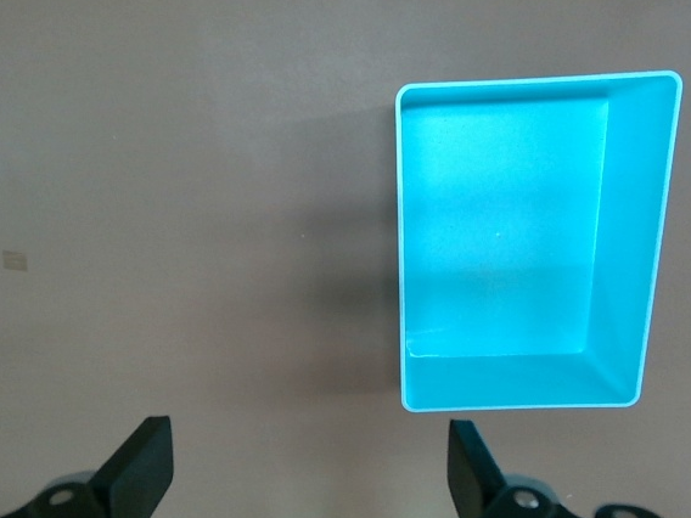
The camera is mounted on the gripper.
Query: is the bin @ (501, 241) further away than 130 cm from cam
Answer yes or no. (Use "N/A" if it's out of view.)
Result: No.
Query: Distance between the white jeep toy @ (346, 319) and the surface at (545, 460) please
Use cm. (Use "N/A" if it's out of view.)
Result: N/A
